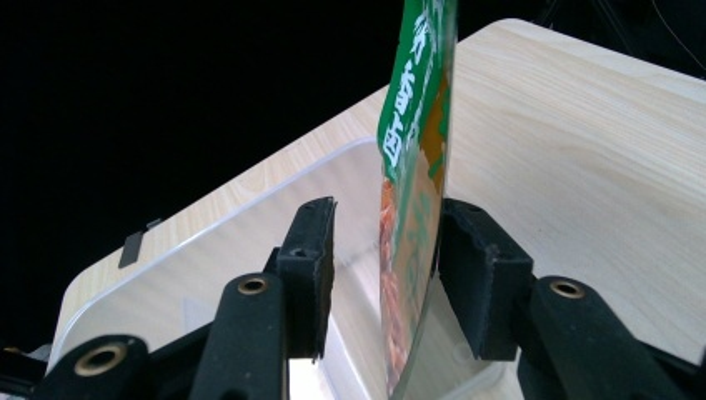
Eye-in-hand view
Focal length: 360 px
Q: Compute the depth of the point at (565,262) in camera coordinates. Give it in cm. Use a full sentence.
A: From the lens, the point at (565,262) is about 23.0 cm away.
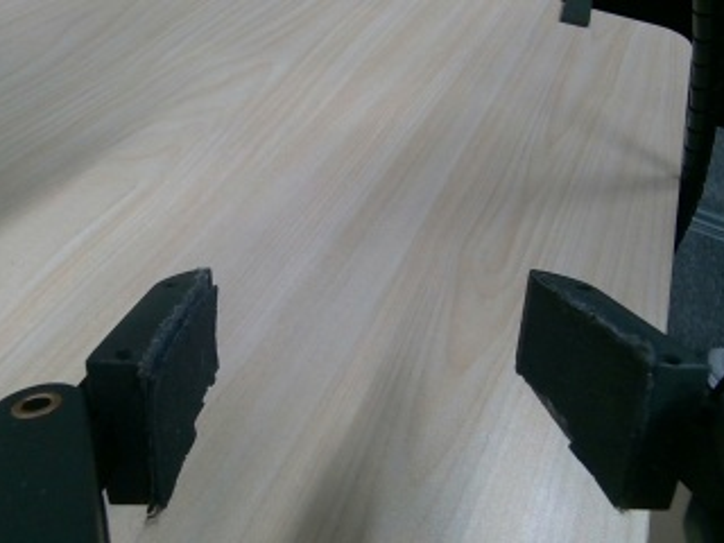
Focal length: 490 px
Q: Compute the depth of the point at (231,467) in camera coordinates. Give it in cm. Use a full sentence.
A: From the lens, the point at (231,467) is about 14.7 cm away.
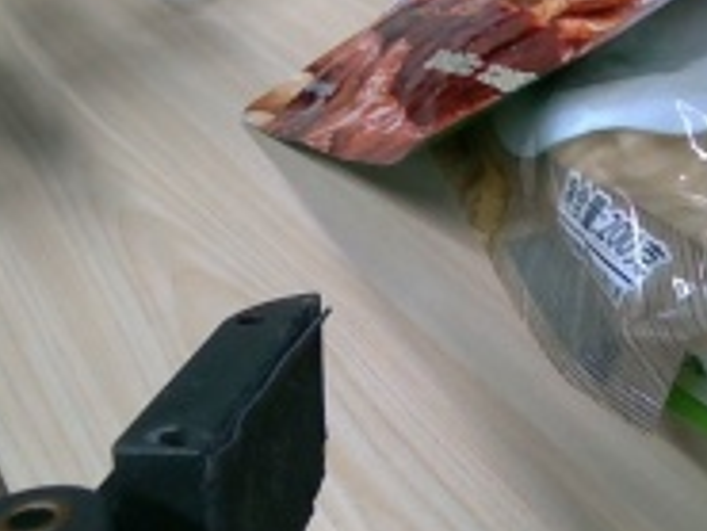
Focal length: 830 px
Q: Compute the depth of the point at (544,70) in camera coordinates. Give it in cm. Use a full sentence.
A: From the lens, the point at (544,70) is about 18.8 cm away.
